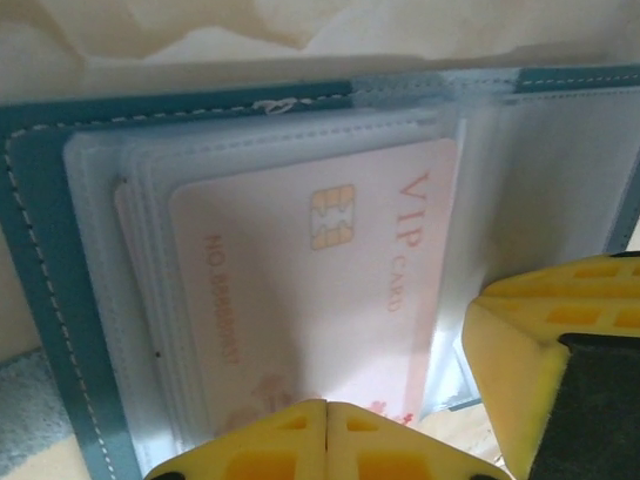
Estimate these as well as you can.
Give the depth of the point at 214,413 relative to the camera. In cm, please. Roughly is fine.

Roughly 10 cm.

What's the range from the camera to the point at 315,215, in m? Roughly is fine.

The camera is 0.09 m from the point at 315,215.

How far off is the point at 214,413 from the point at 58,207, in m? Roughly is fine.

Around 0.05 m.

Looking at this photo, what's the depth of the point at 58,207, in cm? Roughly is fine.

Roughly 7 cm from the viewpoint.

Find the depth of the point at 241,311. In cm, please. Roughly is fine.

9 cm.

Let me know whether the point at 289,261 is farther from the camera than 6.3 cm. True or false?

True

